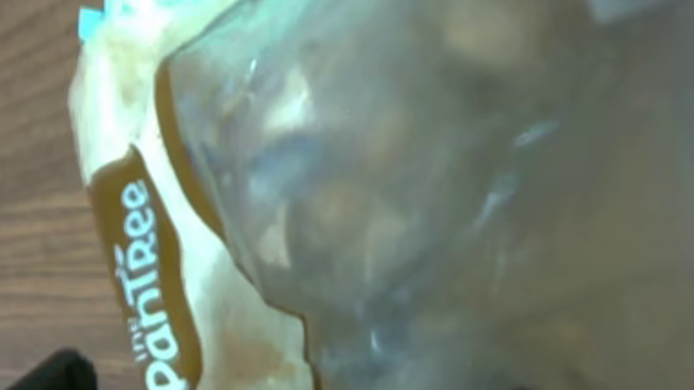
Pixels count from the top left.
Tell me the distance from the camera to pixel (150, 24). In centimetres, please. Leave out the unit. 16.0
Between pixel (142, 208) and pixel (500, 338), how far is it (centimetres)? Leave out the unit. 10.4
What is the depth value of pixel (623, 181) (centimetres)? Leave out the unit. 15.6
Could you tell me how far apart pixel (321, 75) and pixel (623, 181) really are (centimetres)? Leave out the unit. 8.1
Is it more than 19 centimetres from the camera to pixel (321, 75)? Reply YES or NO. NO
If I'm looking through this camera, how far away is pixel (142, 208) (centimetres)? Leave out the unit. 13.9
